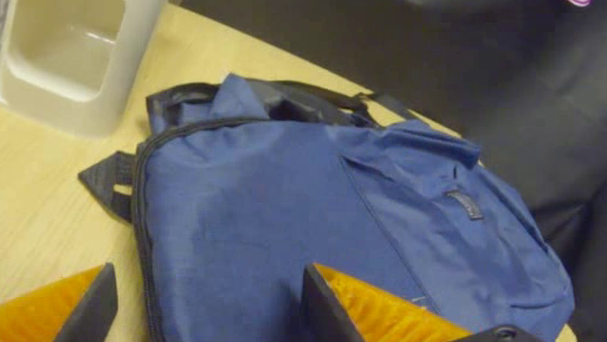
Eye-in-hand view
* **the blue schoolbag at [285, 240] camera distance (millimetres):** 208
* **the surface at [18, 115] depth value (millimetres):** 197
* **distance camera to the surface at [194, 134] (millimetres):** 239
